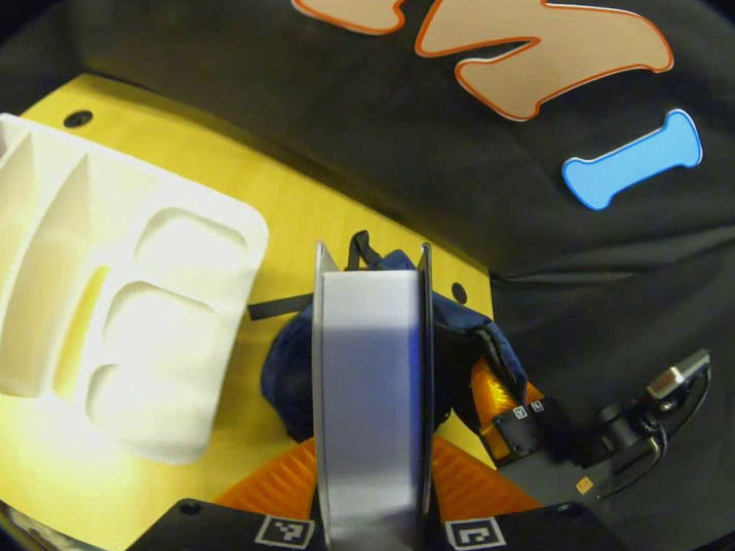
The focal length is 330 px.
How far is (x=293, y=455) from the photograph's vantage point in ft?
0.348

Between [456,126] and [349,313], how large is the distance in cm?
39.3

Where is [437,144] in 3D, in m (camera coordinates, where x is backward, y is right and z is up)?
(-0.431, 0.098, 0.216)

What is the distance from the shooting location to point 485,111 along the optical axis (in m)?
0.356

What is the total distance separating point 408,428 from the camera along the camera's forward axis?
0.318 ft

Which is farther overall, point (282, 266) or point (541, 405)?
point (282, 266)

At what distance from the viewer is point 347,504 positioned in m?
0.085

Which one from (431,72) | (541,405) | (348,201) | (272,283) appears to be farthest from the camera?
(348,201)

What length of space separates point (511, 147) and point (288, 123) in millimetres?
328

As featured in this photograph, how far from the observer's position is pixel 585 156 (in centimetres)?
37.9

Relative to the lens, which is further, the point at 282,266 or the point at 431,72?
the point at 282,266

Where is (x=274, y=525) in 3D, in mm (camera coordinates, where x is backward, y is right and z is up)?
(-56, -24, -70)

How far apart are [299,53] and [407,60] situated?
0.433ft

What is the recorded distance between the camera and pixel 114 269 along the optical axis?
193 millimetres

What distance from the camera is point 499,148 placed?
41.2cm

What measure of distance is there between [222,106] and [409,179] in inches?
13.32

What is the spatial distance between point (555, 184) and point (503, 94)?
204 mm

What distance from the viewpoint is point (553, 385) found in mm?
594

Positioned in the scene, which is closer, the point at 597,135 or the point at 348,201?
the point at 597,135

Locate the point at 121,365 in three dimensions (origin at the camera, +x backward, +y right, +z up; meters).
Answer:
(-0.176, -0.175, -0.068)

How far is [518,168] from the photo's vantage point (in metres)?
0.440

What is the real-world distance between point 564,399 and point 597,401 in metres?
0.091

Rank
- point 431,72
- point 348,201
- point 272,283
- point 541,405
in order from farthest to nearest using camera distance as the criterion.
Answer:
1. point 348,201
2. point 272,283
3. point 431,72
4. point 541,405
